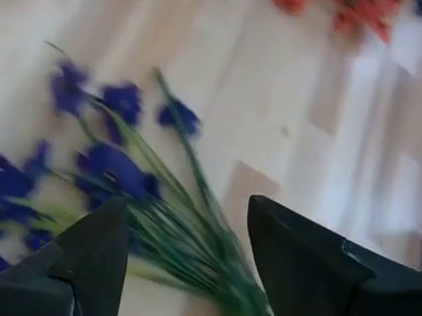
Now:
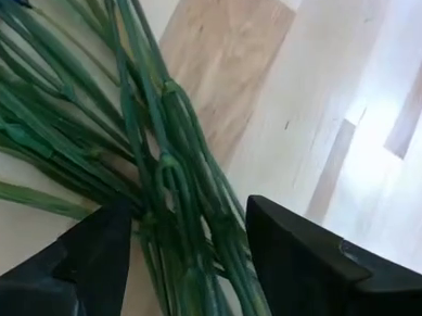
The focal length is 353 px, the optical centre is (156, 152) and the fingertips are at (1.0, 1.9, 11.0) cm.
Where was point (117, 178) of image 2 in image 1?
[205, 277]
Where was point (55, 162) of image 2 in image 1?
[180, 269]
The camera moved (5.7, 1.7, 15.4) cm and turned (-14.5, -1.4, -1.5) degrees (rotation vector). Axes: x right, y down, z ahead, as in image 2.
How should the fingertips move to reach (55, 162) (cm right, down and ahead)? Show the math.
In image 1: (180, 269)
Lens distortion: small
With the camera's turn undone = (180, 269) rotated by (14.5, 1.4, 1.5) degrees = (186, 176)
Disparity in x = 186 - 55 = 131 px
Pixels from centre = 186 - 156 = 30 px
Depth = (focal length · move right - pixels from centre · move ahead) / disparity = (353 · 5.7 - 30 · 15.4) / 131 = (2012.1 - 462) / 131 = 1550.1 / 131 = 11.8 cm
Right of the camera = (x - centre x) · depth / focal length = (55 - 156) · 11.8 / 353 = -3.4 cm
Down from the camera = (y - centre y) · depth / focal length = (162 - 152) · 11.8 / 353 = 0.3 cm
From the fingertips = (right, down, depth) - fingertips = (-3.4, 0.3, 11.8) - (1.0, 1.9, 11.0) = (-4.4, -1.6, 0.8) cm
Between the fingers? maybe
